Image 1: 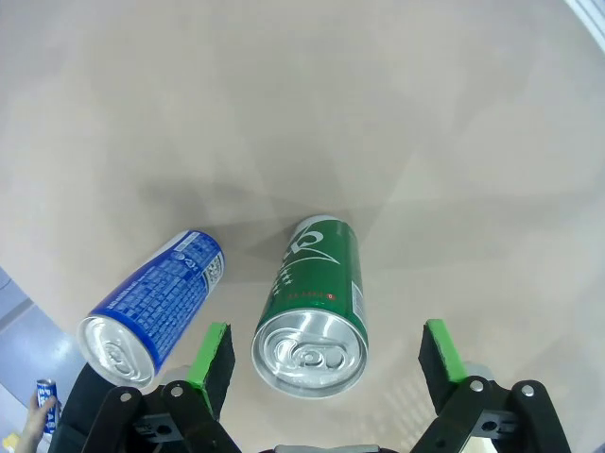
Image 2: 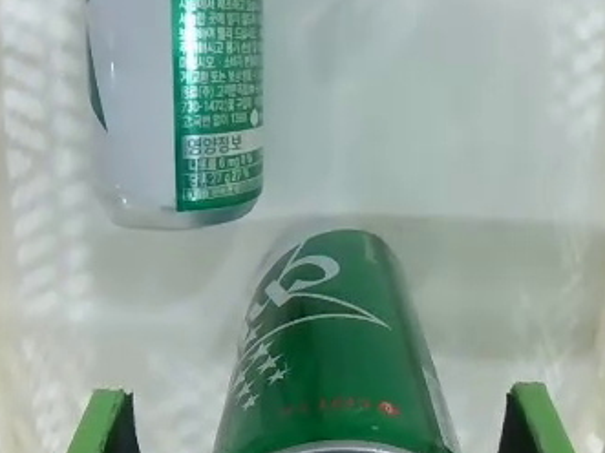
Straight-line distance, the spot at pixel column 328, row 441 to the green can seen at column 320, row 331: 3.9 centimetres.
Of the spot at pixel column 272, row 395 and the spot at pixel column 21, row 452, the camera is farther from the spot at pixel column 21, row 452.
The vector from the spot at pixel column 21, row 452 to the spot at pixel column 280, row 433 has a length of 18.9 centimetres.
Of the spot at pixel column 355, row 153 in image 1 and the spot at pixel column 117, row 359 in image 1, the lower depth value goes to the spot at pixel column 117, row 359 in image 1.
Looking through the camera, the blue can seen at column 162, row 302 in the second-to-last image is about 18.3 centimetres away.
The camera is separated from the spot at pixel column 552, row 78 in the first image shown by 19.8 centimetres.
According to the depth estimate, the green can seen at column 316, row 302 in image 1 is 14.0 centimetres from the camera.
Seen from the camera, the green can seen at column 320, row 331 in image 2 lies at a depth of 14.2 centimetres.
